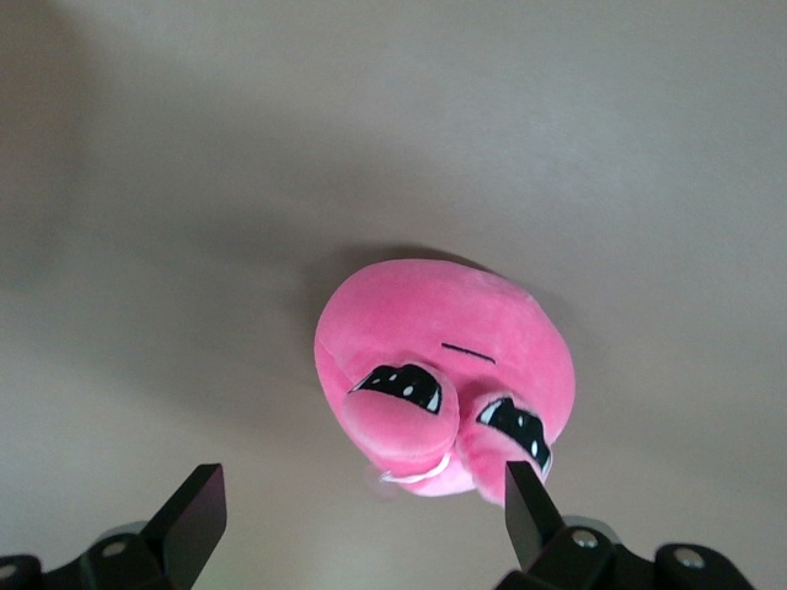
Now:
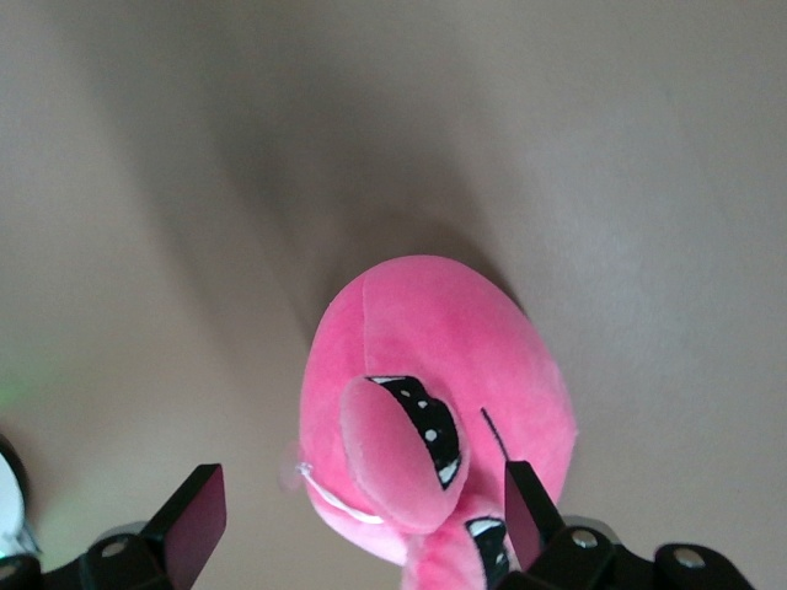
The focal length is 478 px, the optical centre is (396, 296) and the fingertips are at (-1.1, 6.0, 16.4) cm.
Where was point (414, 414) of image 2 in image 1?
[388, 388]
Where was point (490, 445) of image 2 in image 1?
[466, 360]
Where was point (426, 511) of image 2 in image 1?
[432, 436]
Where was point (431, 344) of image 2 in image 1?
[379, 336]
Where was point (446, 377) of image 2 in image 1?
[403, 346]
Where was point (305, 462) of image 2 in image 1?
[384, 472]
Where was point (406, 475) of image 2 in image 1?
[400, 426]
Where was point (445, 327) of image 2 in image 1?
[378, 318]
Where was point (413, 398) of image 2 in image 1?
[384, 379]
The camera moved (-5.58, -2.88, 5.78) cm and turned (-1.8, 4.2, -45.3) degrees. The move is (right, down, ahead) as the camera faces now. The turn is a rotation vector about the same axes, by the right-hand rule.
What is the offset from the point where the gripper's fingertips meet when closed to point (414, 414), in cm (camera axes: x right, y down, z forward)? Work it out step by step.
In image 1: (388, 388)
Lens distortion: small
Without the rotation = (388, 388) rotated by (1.8, -4.2, 45.3) degrees = (299, 329)
Disparity in x = 299 - 414 = -115 px
Pixels from centre = 299 - 396 = -97 px
Depth = (focal length × move right - pixels from centre × move ahead) / disparity = (478 × (-5.58) - (-97) × 5.78) / (-115) = (-2667.24 - (-560.66)) / (-115) = -2106.58 / (-115) = 18.3 cm
Right of the camera = (x - centre x) × depth / focal length = (414 - 396) × 18.3 / 478 = 0.7 cm
Down from the camera = (y - centre y) × depth / focal length = (414 - 296) × 18.3 / 478 = 4.5 cm
Offset = (right, down, depth) - fingertips = (0.7, 4.5, 18.3) - (-1.1, 6.0, 16.4) = (1.8, -1.5, 1.9) cm
Would closing now pinch that exact spot? no
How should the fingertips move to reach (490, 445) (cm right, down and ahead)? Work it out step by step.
In image 1: (466, 360)
Lens distortion: small
Without the rotation = (466, 360) rotated by (1.8, -4.2, 45.3) degrees = (374, 363)
Disparity in x = 374 - 490 = -116 px
Pixels from centre = 374 - 396 = -22 px
Depth = (focal length × move right - pixels from centre × move ahead) / disparity = (478 × (-5.58) - (-22) × 5.78) / (-116) = (-2667.24 - (-127.16)) / (-116) = -2540.08 / (-116) = 21.9 cm
Right of the camera = (x - centre x) × depth / focal length = (490 - 396) × 21.9 / 478 = 4.3 cm
Down from the camera = (y - centre y) × depth / focal length = (445 - 296) × 21.9 / 478 = 6.8 cm
Offset = (right, down, depth) - fingertips = (4.3, 6.8, 21.9) - (-1.1, 6.0, 16.4) = (5.4, 0.8, 5.5) cm
Would closing now pinch that exact spot? no
